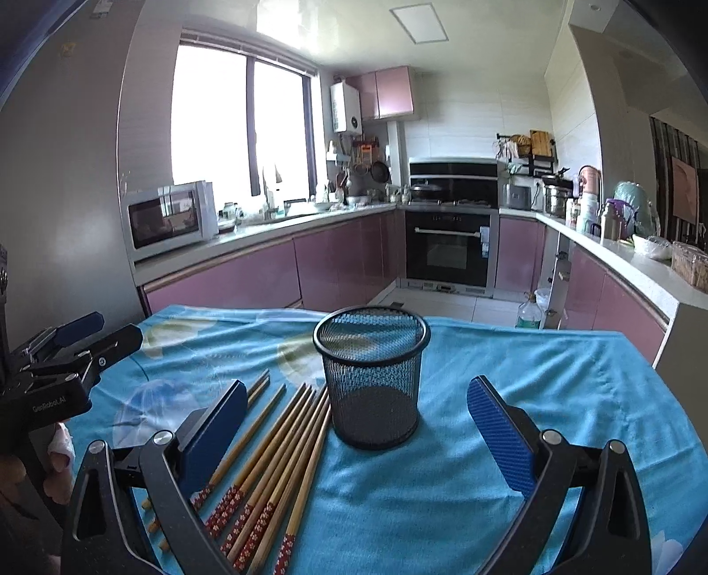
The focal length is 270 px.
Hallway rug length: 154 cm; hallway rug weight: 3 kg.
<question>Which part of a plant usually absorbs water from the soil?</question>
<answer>The roots usually absorb water from the soil.</answer>
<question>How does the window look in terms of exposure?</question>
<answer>It is overexposed and appears almost completely white.</answer>
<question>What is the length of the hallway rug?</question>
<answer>The hallway rug is 154 cm long.</answer>
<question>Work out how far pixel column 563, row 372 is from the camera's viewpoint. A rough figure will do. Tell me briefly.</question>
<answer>25 centimetres.</answer>
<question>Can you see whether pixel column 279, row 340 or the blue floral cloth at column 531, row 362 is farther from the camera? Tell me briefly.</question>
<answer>Pixel column 279, row 340 lies farther out.</answer>
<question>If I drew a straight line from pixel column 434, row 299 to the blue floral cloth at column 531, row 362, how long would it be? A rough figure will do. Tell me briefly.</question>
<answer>Estimated: 206 centimetres.</answer>
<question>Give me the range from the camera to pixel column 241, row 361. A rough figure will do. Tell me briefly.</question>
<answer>Pixel column 241, row 361 sits about 34 centimetres away.</answer>
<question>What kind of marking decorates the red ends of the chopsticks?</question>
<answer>They have a small, pale floral-like pattern.</answer>
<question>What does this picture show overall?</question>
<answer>Robot grippers reach over a cloth-covered table holding chopsticks and a black mesh container, with a kitchen in the background.</answer>
